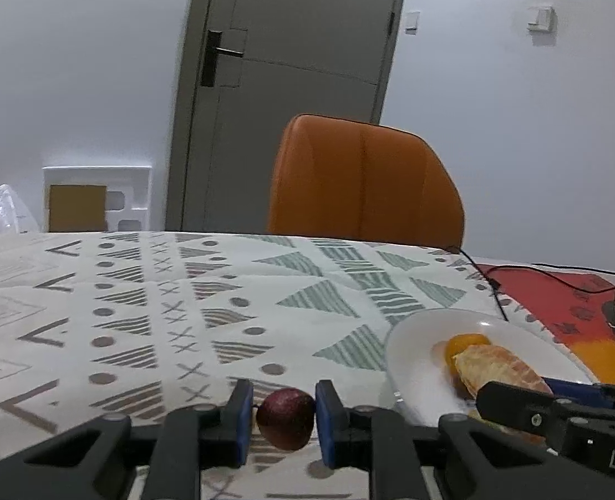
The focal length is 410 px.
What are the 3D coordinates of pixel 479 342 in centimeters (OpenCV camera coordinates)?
(14.3, 7.3, 31.3)

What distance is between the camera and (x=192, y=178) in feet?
5.401

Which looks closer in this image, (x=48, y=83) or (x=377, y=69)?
(x=48, y=83)

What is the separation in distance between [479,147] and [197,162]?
3.550 feet

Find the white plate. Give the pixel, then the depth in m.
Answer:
[412, 360], 0.309 m

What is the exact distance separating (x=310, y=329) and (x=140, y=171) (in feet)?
4.642

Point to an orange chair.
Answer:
(365, 181)

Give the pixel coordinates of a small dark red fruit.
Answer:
(286,417)

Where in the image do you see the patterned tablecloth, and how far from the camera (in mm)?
[124,309], 331 mm

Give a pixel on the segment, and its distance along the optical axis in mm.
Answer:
(501,374), 180 mm

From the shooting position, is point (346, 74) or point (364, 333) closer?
point (364, 333)

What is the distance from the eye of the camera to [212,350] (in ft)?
0.985

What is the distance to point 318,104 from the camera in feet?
5.579

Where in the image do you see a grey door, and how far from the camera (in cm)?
(290, 59), 158.4 cm

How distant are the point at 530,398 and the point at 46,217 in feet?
5.665

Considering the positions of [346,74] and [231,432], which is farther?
[346,74]

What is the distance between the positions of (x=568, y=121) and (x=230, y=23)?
4.101ft

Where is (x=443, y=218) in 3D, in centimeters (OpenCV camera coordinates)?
(30.5, -7.4, 89.4)

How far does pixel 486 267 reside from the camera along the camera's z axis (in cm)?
63.7

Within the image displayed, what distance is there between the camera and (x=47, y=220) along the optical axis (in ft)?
4.679

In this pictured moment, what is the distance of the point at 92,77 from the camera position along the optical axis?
1350 mm

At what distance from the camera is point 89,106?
1390 mm

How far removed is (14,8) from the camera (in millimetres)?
1097
